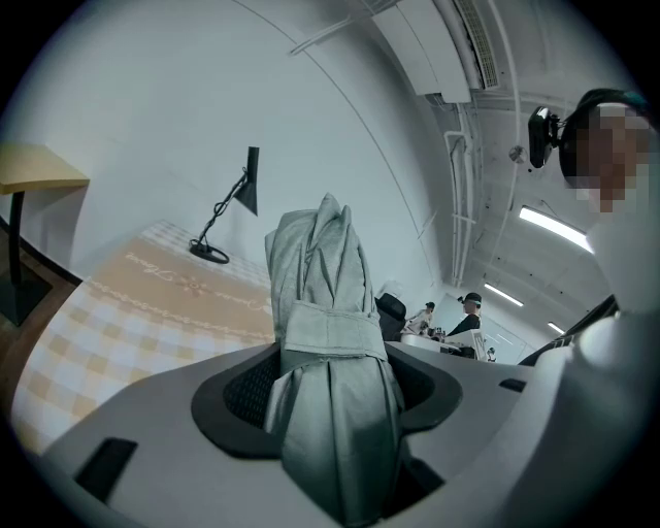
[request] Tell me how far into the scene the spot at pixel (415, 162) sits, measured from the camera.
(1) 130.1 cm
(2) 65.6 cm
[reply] 1
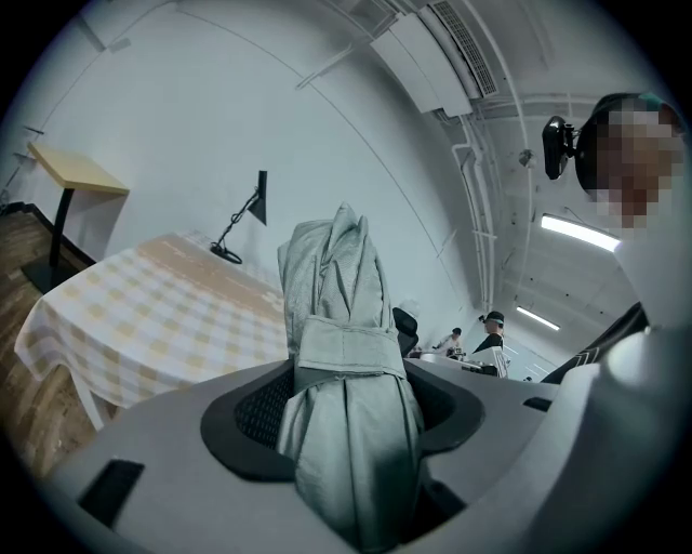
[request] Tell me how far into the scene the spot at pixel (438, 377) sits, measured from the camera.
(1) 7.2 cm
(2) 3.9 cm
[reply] 1
